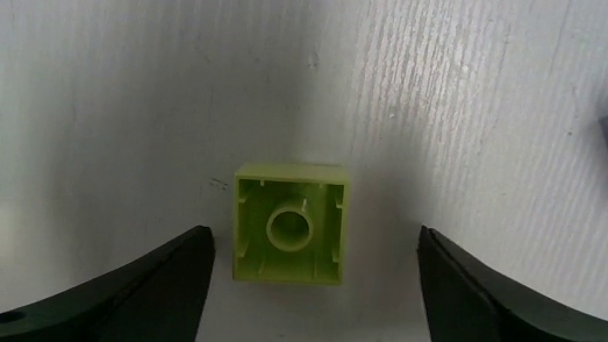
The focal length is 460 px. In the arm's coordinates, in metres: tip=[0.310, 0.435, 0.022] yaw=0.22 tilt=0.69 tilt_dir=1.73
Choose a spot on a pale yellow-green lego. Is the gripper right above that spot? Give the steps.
Pale yellow-green lego: at (291, 222)
Where the gripper would land: (314, 237)
Offset right in the picture ≈ -0.007 m
Offset up in the picture ≈ 0.009 m
Picture right, in the arm's axes = (cos(yaw), sin(yaw)) = (cos(0.22), sin(0.22)) = (0.976, 0.218)
Picture up, in the arm's axes = (-sin(yaw), cos(yaw)) = (-0.218, 0.976)
Move = offset right × picture right + offset up × picture up = -0.007 × (0.976, 0.218) + 0.009 × (-0.218, 0.976) = (-0.009, 0.007) m
New position = tip + move = (0.310, 0.435) + (-0.009, 0.007) = (0.301, 0.442) m
Distance to move = √((-0.009)² + 0.007²) = 0.011 m
Lined up (within 0.02 m)? 0.011 < 0.02, so yes
